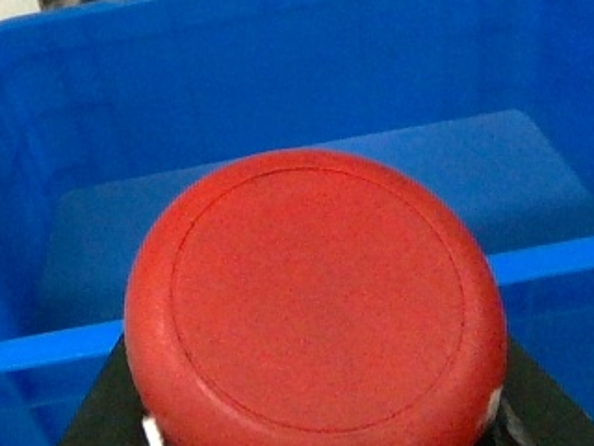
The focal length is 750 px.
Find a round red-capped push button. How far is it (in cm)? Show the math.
Position in the image: (316, 337)
Opposite edges: (127, 332), (505, 332)
Span in pixels = 505 - 127 = 378 px
Real span ≈ 3.5 cm
Depth = focal length * real span / span in pixels = 750 * 3.5 / 378 = 6.9 cm
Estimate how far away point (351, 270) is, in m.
0.069
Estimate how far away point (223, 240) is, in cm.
7.2
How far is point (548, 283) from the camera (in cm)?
27.6
